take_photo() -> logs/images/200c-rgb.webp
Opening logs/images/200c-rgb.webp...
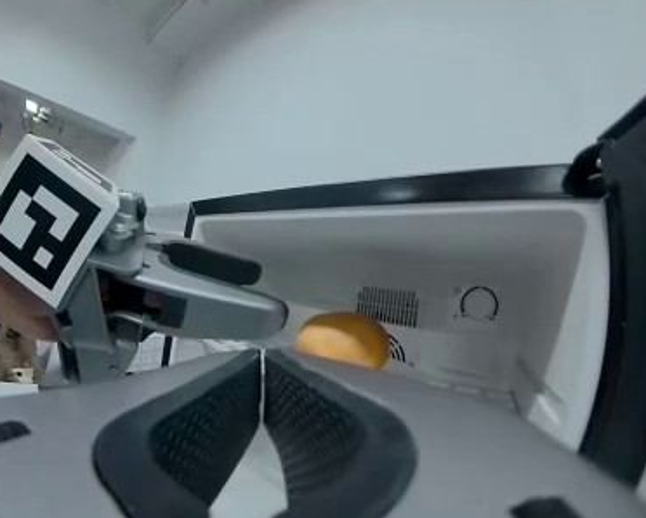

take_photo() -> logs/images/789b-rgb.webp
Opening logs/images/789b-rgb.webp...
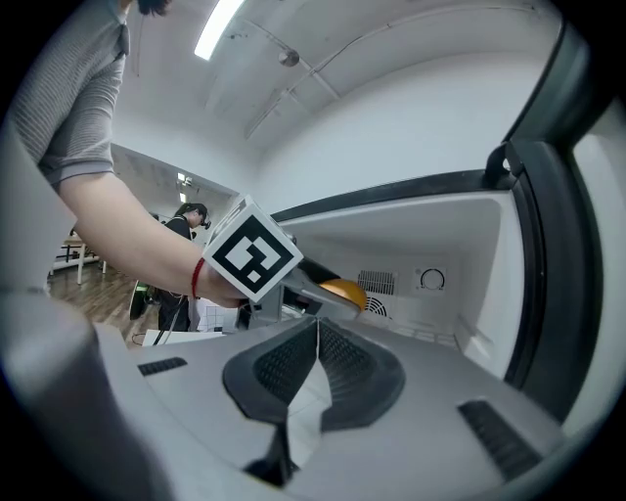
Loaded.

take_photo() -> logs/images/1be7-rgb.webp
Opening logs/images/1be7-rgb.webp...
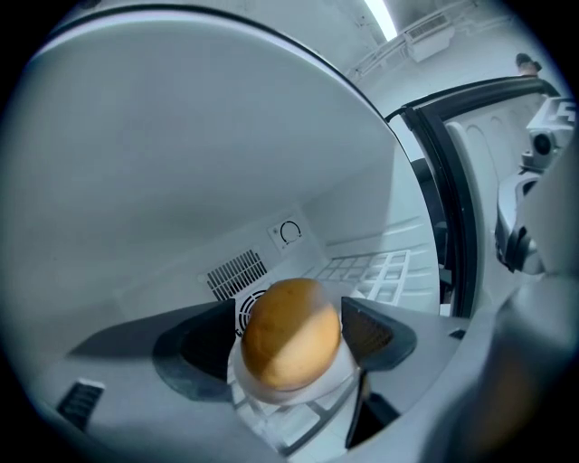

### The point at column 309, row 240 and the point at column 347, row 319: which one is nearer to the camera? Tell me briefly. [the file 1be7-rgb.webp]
The point at column 347, row 319, it seems.

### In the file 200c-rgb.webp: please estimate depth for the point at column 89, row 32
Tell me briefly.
Depth: 1.18 m.

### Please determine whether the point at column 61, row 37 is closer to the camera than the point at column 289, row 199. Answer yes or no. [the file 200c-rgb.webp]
no

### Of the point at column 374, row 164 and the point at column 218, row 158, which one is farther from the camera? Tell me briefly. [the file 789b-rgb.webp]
The point at column 218, row 158 is the more distant one.

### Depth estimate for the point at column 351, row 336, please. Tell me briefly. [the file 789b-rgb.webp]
It's 0.08 m away.

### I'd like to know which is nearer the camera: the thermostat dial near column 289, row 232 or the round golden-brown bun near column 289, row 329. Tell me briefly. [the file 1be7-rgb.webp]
That's the round golden-brown bun.

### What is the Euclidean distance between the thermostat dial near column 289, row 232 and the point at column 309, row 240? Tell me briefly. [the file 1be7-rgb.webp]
It's about 0.05 m.

